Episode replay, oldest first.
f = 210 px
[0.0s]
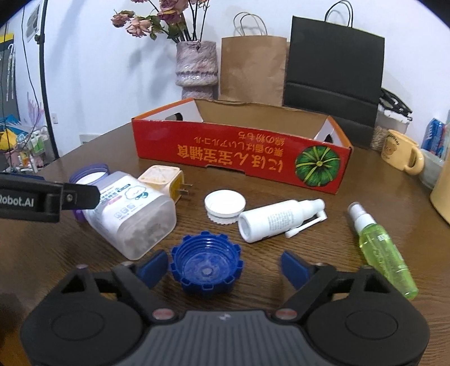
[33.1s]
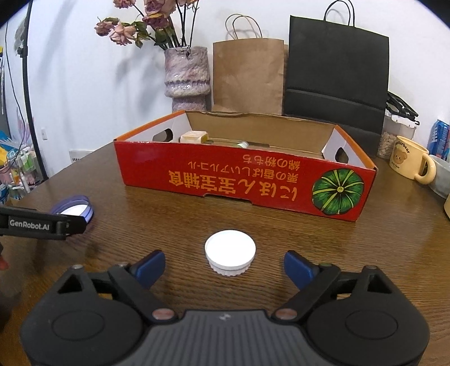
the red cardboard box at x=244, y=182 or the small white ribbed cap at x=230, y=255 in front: The small white ribbed cap
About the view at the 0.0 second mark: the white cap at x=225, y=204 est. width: 4 cm
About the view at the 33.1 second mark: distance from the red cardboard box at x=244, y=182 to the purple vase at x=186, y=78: 41 cm
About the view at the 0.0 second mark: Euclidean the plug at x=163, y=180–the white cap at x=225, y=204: 7 cm
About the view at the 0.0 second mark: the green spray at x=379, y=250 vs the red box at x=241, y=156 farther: The red box
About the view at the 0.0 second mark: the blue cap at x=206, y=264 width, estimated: 5 cm
